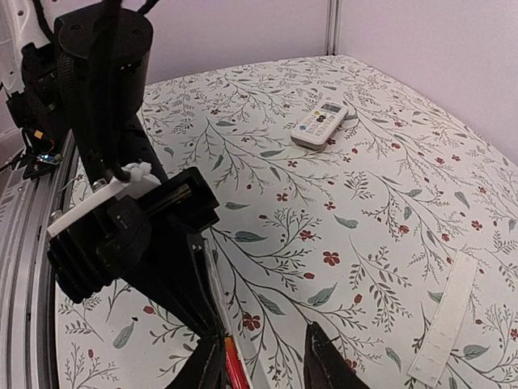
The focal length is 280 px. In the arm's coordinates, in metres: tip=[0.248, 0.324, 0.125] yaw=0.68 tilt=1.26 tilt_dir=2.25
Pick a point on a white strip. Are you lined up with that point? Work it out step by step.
White strip: at (443, 320)
Going straight down, the gripper lands at: (267, 378)
Gap right in the picture ≈ 0.160 m
Gap up in the picture ≈ 0.026 m
Picture right, in the arm's axes = (cos(yaw), sin(yaw)) = (cos(0.68), sin(0.68)) = (0.778, 0.629)
Picture up, in the arm's axes = (-sin(yaw), cos(yaw)) = (-0.629, 0.778)
Move = gap right * picture right + gap up * picture up = 0.160 * (0.778, 0.629) + 0.026 * (-0.629, 0.778) = (0.108, 0.121) m
Target = tip + move = (0.248, 0.324) + (0.108, 0.121) = (0.356, 0.445) m
Length of the move = sqrt(0.108^2 + 0.121^2) = 0.162 m
Lined up (within 0.02 m)? 0.162 >= 0.02, so no
